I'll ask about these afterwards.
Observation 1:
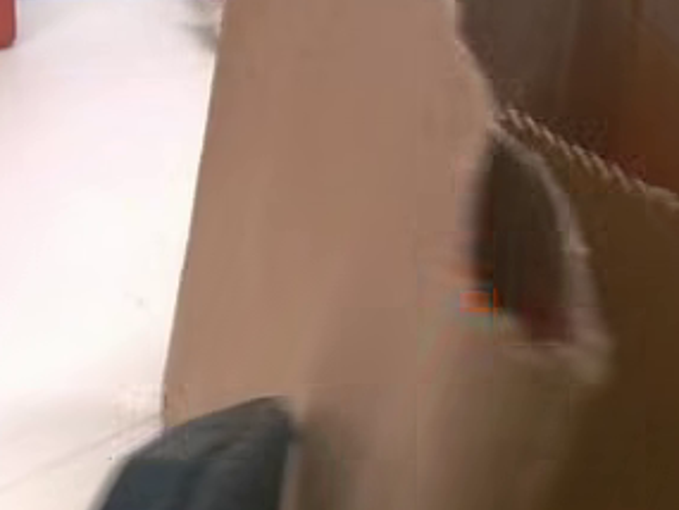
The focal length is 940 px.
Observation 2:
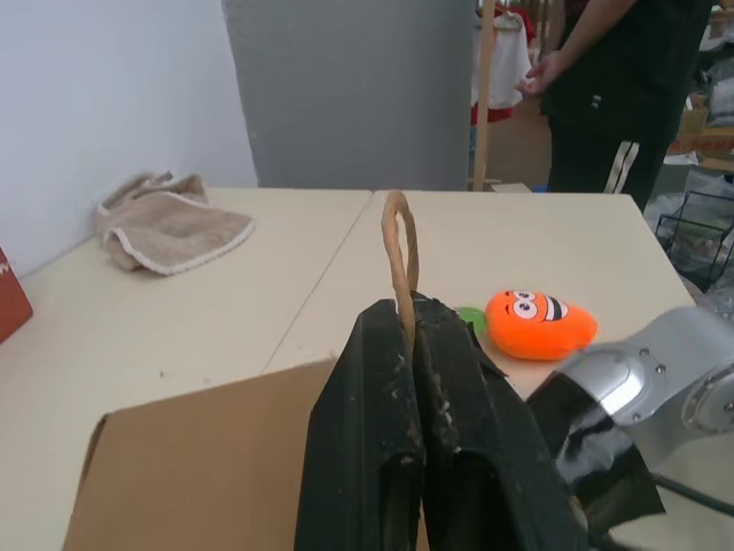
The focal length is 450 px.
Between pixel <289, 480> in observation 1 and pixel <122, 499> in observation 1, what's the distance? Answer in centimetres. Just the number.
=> 2.4
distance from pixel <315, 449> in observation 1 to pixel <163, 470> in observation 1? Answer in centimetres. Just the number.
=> 2.2
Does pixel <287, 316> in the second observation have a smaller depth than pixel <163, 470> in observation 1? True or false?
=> false
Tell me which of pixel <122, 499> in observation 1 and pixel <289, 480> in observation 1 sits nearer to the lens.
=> pixel <122, 499> in observation 1
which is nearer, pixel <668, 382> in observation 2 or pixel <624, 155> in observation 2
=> pixel <668, 382> in observation 2
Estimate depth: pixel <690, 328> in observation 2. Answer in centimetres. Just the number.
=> 24.4
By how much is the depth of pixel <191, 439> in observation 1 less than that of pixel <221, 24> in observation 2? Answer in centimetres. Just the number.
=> 93.6
